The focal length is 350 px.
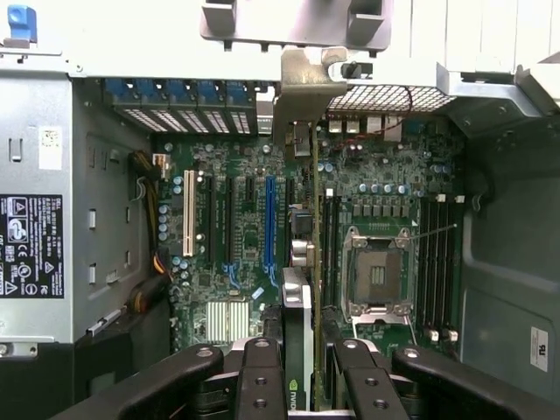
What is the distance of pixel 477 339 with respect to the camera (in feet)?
1.120

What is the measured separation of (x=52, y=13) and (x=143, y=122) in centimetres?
19.0

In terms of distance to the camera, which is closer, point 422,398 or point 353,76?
point 422,398

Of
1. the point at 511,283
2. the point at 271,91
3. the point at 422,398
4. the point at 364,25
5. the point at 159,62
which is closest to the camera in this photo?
the point at 422,398

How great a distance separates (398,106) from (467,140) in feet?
0.354

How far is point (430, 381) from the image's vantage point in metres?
0.092

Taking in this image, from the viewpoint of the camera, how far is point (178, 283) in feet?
1.169

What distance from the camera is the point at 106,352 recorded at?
0.748 feet

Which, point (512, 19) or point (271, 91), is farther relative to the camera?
point (512, 19)

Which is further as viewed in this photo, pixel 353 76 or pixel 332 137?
pixel 332 137

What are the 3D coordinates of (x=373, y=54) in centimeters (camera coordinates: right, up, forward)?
(10.4, 17.6, 37.8)

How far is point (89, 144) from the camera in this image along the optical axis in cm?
22.9

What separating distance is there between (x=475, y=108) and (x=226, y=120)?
20.3 centimetres

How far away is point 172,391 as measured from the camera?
0.285ft

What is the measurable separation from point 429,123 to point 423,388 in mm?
313

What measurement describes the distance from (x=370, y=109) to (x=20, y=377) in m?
0.334

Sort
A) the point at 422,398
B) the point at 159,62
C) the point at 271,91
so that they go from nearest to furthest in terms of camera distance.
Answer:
the point at 422,398
the point at 159,62
the point at 271,91

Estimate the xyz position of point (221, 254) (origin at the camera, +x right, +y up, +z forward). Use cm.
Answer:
(-5.9, -4.1, 35.7)

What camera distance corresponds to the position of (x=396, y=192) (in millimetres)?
361

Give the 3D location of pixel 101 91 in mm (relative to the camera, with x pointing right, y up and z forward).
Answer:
(-125, 87, 241)

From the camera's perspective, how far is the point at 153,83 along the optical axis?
233 mm

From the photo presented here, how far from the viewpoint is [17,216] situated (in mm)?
208

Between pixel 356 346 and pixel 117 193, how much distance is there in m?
0.234
